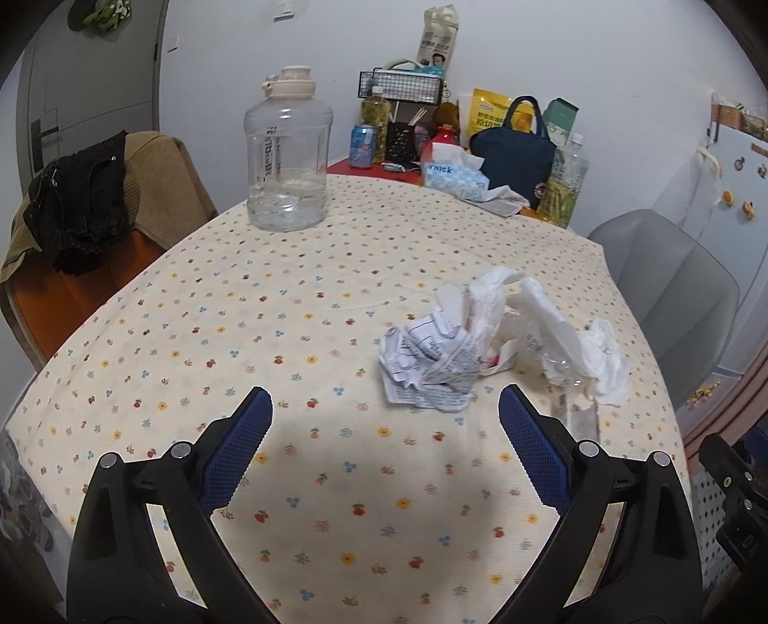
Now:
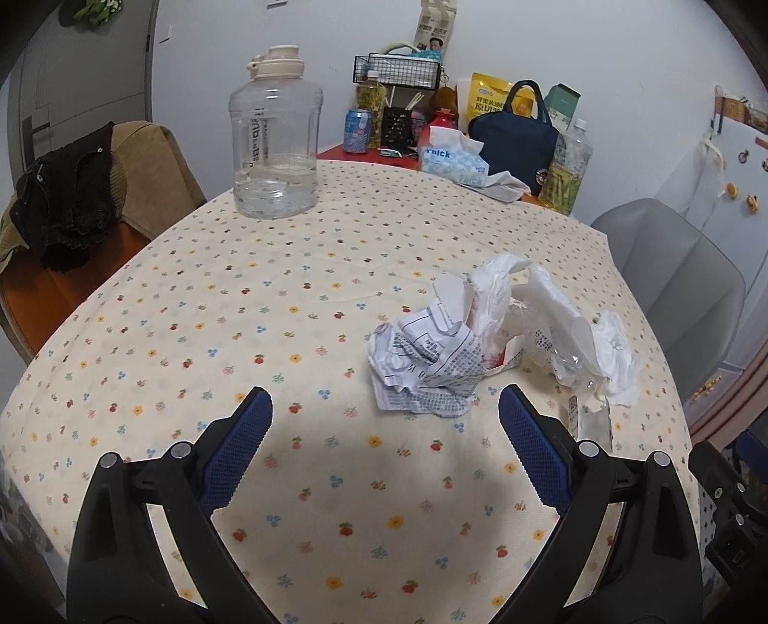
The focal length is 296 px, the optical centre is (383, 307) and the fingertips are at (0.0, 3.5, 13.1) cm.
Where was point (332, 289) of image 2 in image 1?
[343, 298]
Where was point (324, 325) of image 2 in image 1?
[337, 330]
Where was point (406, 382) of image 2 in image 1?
[412, 379]
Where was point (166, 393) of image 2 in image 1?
[191, 390]
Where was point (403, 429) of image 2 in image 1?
[409, 422]
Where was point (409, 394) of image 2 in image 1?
[415, 390]
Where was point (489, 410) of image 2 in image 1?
[486, 407]
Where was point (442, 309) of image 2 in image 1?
[444, 315]
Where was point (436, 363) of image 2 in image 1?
[438, 361]
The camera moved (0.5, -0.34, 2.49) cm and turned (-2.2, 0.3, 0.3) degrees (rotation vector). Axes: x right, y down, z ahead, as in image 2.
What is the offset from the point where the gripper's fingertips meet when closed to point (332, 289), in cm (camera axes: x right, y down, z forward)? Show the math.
Match in image 1: (343, 298)
Lens distortion: small
Without the rotation = (343, 298) rotated by (2.2, -0.3, -0.3) degrees = (341, 287)
Disparity in x = 341 - 332 = 9 px, too small to triangulate
Depth: about 25.8 cm
Right of the camera = (x - centre x) * depth / focal length = (332 - 383) * 25.8 / 296 = -4.4 cm
Down from the camera = (y - centre y) * depth / focal length = (289 - 307) * 25.8 / 296 = -1.6 cm
From the fingertips = (right, down, depth) - fingertips = (-4.4, -1.6, 25.8) - (0.0, 3.5, 13.1) = (-4.4, -5.1, 12.7) cm
Between the fingers? no
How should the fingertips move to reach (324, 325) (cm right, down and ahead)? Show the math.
Match in image 1: (337, 330)
Lens distortion: small
Without the rotation = (337, 330) rotated by (2.2, -0.3, -0.3) degrees = (336, 319)
Disparity in x = 336 - 324 = 12 px
Pixels from centre = 336 - 383 = -47 px
Depth = (focal length * move right - pixels from centre * move ahead) / disparity = (296 * 0.5 - (-47) * 2.49) / 12 = (148 - (-117.03)) / 12 = 265.03 / 12 = 22.1 cm
Right of the camera = (x - centre x) * depth / focal length = (324 - 383) * 22.1 / 296 = -4.4 cm
Down from the camera = (y - centre y) * depth / focal length = (325 - 307) * 22.1 / 296 = 1.3 cm
From the fingertips = (right, down, depth) - fingertips = (-4.4, 1.3, 22.1) - (0.0, 3.5, 13.1) = (-4.4, -2.2, 9.0) cm
Between the fingers? no
